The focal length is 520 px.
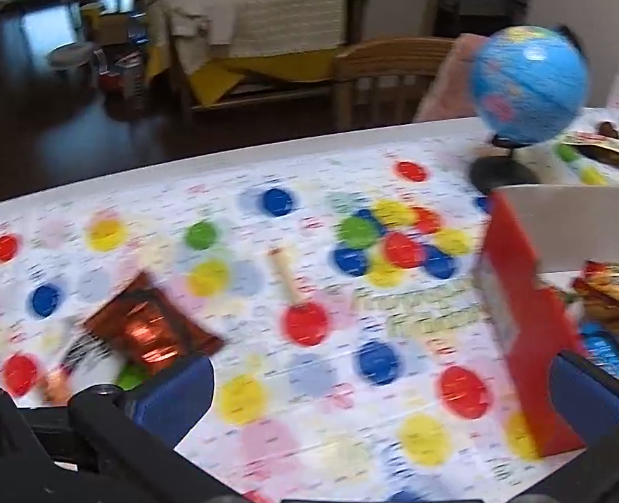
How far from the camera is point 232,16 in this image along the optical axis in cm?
183.0

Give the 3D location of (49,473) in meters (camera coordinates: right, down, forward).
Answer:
(-0.039, 0.033, 0.066)

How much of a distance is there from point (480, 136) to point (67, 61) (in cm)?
256.4

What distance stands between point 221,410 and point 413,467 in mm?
152

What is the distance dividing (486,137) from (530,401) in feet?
1.523

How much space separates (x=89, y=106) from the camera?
240.2 centimetres

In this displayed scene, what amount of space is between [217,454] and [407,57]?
2.771 ft

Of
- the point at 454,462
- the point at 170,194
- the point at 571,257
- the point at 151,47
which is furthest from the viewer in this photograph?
the point at 151,47

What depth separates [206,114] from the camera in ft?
7.456

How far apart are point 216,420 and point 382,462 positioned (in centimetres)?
12.9

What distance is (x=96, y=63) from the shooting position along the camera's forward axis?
2.628 metres

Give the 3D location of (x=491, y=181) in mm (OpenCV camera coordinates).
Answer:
(224, -87, 616)

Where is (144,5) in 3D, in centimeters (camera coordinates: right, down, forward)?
(-102.1, -142.9, 274.9)

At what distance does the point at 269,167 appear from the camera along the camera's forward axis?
644 millimetres

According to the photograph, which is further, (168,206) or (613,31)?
(613,31)

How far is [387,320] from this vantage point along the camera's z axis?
0.464 m

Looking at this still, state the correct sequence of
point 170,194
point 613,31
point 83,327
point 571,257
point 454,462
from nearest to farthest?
point 454,462 → point 83,327 → point 571,257 → point 170,194 → point 613,31

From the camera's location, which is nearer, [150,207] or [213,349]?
[213,349]

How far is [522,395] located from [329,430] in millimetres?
159

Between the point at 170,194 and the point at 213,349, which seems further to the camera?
the point at 170,194

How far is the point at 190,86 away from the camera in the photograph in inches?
79.08

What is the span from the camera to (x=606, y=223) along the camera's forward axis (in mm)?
470

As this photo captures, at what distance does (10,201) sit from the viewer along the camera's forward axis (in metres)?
0.585
